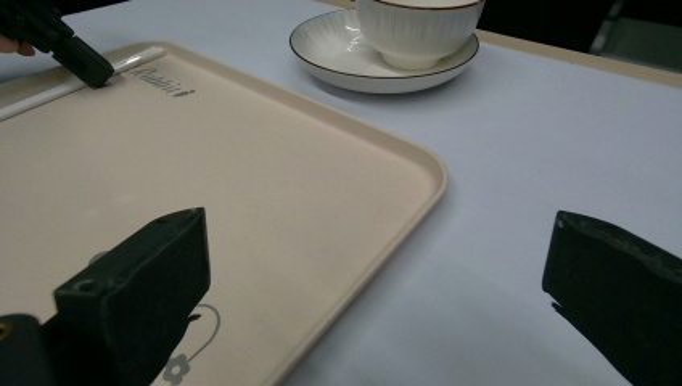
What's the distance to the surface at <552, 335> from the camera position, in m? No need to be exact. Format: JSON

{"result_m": 0.16}

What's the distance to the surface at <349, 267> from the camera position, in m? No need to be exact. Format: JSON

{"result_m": 0.18}

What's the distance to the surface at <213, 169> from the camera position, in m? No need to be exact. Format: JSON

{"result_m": 0.24}

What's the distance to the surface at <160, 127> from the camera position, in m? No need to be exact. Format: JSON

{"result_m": 0.28}

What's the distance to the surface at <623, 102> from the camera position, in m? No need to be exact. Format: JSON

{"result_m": 0.29}

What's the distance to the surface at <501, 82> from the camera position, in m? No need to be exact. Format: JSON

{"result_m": 0.32}

